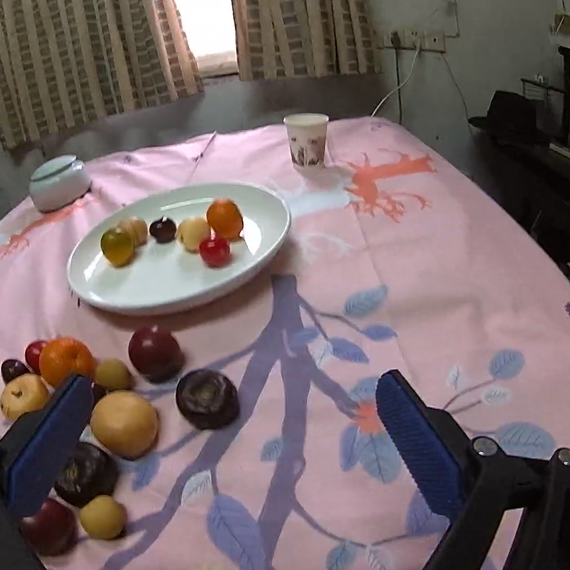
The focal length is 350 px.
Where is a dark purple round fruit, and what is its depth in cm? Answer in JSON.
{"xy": [154, 349], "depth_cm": 24.5}
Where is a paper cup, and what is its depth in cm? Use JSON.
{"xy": [306, 129], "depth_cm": 48.7}
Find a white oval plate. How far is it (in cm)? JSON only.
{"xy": [166, 278], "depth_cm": 35.5}
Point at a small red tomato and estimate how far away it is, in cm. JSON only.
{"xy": [216, 248], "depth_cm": 34.0}
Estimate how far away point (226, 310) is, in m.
0.31
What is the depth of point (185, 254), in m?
0.39
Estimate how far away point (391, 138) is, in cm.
57.2
